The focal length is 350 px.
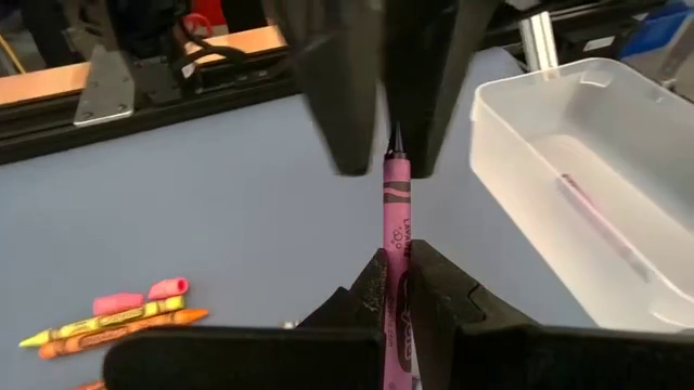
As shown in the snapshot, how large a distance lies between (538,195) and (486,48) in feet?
0.886

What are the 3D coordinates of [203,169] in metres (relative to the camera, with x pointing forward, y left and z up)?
(0.299, 0.125, 0.025)

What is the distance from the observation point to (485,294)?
0.071 m

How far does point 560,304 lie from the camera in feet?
0.701

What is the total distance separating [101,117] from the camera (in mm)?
319

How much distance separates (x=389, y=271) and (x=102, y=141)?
34.6cm

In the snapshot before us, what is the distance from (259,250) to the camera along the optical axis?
0.246 metres

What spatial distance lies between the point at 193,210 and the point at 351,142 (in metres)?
0.217

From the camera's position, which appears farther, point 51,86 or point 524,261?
point 51,86

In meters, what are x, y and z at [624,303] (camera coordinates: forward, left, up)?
(0.178, -0.140, -0.054)

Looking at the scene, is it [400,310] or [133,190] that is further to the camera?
[133,190]

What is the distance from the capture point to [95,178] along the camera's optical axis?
0.296 metres

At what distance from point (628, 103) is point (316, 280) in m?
0.268

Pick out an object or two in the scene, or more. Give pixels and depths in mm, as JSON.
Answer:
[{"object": "pink crayon", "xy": [395, 255], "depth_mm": 95}]

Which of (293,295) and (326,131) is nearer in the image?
(326,131)

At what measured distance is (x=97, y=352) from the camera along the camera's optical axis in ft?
0.669

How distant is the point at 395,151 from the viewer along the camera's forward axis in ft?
0.350

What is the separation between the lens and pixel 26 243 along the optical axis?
255mm
